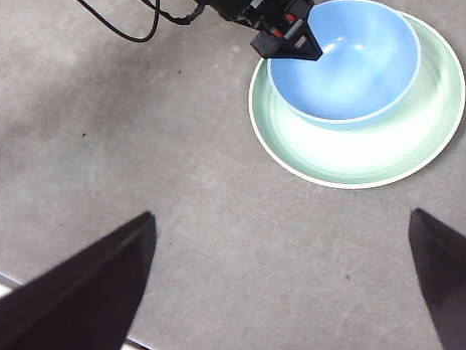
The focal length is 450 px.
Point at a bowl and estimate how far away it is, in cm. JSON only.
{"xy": [350, 62], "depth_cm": 47.0}
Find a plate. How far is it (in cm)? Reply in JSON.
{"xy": [375, 153], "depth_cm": 41.6}
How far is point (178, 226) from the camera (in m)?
0.421
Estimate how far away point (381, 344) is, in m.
0.345
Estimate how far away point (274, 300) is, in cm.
37.4
